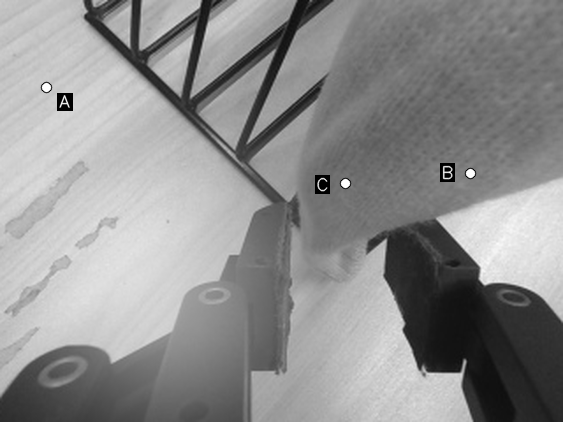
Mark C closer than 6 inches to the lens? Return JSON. {"answer": true}
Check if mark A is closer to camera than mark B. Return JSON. {"answer": false}
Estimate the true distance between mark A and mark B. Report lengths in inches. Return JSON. {"answer_in": 7.1}
